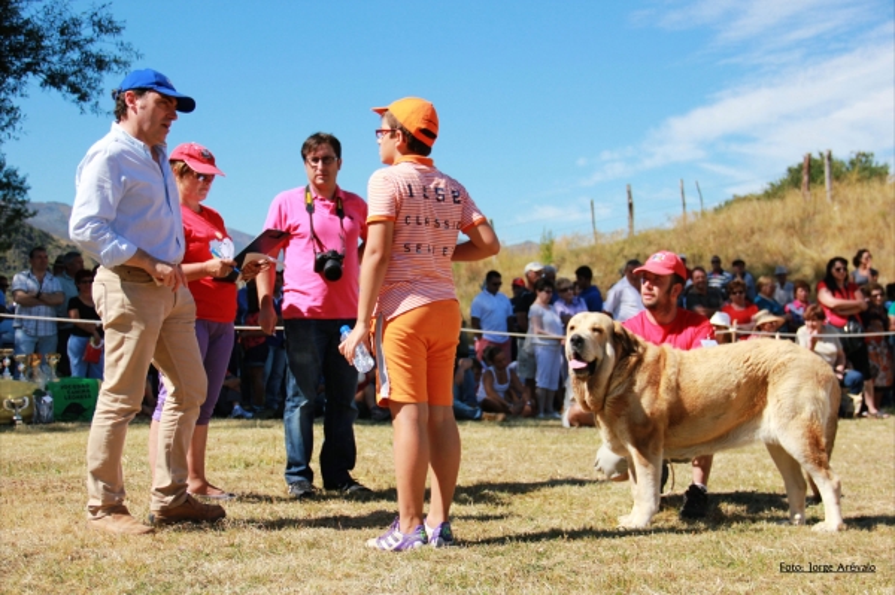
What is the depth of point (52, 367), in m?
10.50
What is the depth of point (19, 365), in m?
10.39
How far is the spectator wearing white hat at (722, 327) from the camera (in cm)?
747.5
